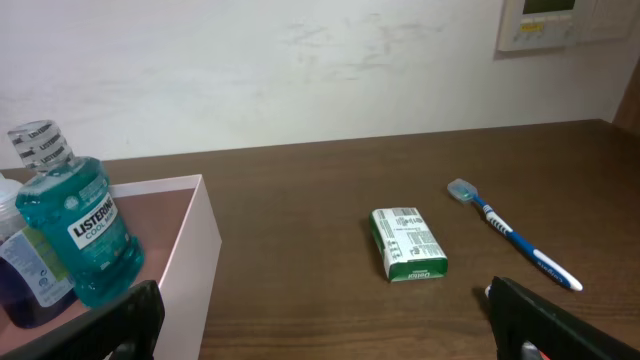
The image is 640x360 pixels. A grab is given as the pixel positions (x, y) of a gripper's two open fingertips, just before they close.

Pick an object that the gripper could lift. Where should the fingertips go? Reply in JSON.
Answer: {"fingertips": [[471, 221], [503, 214]]}

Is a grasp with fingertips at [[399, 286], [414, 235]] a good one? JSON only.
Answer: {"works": false, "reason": "finger_hits_object"}

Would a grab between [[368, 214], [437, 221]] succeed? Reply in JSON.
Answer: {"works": false, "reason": "slips"}

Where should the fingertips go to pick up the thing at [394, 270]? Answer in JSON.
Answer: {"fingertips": [[363, 253], [434, 231]]}

